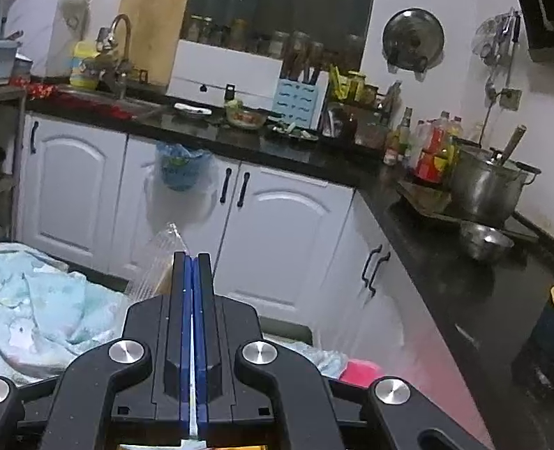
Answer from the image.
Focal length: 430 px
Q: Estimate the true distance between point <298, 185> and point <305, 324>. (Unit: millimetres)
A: 565 mm
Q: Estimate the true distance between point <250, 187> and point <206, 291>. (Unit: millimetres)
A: 1374 mm
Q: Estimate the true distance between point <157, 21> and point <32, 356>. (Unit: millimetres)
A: 1691 mm
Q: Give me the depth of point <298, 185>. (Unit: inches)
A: 57.9 in
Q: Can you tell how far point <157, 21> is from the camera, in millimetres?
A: 1746 mm
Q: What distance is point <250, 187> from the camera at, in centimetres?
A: 147.1 cm
